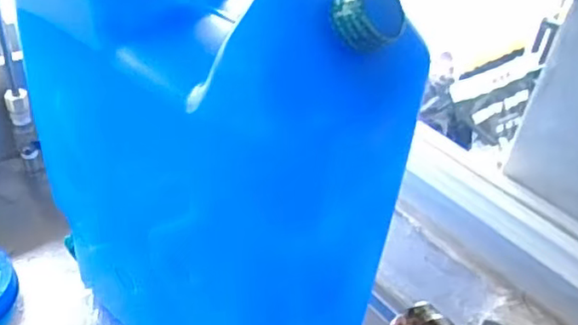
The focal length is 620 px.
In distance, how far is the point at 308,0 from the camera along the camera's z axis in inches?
14.32

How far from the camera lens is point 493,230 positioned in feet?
1.95

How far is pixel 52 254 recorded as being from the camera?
72.8 centimetres

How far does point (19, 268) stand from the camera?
70.1 centimetres

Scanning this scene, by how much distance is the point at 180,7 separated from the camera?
44.8 cm

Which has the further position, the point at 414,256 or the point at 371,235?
the point at 414,256

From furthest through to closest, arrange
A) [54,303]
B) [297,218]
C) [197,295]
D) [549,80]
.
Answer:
[54,303] > [549,80] > [197,295] > [297,218]

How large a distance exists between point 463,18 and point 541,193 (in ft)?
4.84

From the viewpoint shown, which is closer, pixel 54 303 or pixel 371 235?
pixel 371 235

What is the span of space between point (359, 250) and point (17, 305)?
0.41 meters

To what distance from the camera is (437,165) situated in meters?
0.64

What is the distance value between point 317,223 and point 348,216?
0.03 meters

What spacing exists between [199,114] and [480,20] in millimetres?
1737

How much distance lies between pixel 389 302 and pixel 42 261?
0.41m

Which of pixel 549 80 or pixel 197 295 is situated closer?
pixel 197 295

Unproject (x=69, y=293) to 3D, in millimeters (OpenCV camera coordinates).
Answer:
(-254, 151, 675)

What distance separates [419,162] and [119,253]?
0.31 m

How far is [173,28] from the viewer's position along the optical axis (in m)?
0.45

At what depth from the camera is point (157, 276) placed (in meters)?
0.50

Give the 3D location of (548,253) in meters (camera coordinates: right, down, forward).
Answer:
(0.217, 0.080, 0.569)

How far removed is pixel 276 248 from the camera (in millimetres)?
418

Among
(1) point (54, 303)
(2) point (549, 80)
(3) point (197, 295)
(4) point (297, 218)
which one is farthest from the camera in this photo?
(1) point (54, 303)

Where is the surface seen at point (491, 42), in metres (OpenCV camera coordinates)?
(0.579, -0.348, 1.962)
